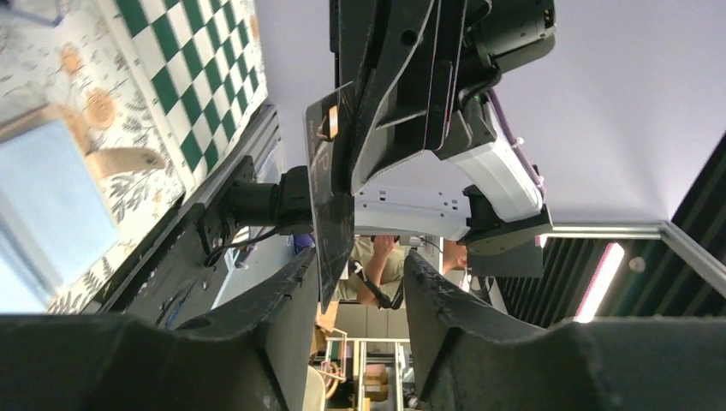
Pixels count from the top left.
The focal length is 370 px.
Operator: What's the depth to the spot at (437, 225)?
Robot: 50.1 cm
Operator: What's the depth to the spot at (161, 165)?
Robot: 28.3 cm
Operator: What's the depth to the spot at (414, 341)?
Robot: 10.6 cm
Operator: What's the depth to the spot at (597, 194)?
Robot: 84.8 cm
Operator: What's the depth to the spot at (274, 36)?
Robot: 67.7 cm
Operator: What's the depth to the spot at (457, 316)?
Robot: 7.9 cm
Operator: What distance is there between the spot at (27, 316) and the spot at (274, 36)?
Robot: 73.5 cm
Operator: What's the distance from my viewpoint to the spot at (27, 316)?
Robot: 3.4 cm
